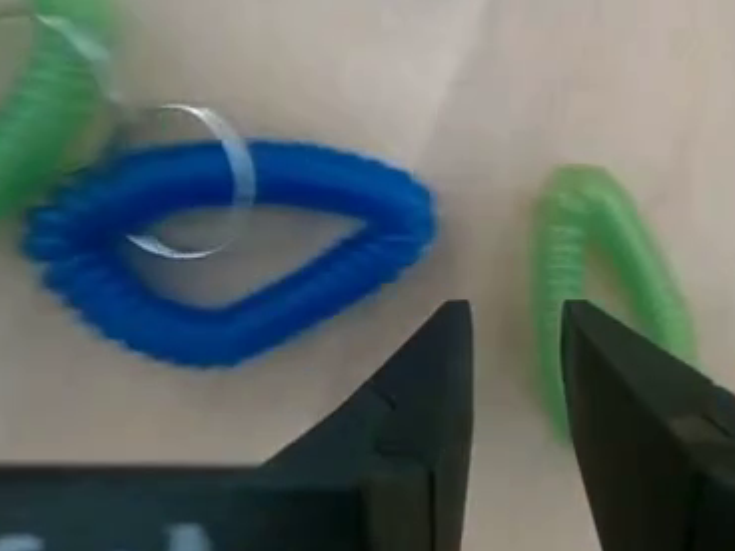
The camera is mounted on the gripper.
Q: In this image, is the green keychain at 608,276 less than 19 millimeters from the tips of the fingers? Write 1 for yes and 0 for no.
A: 0
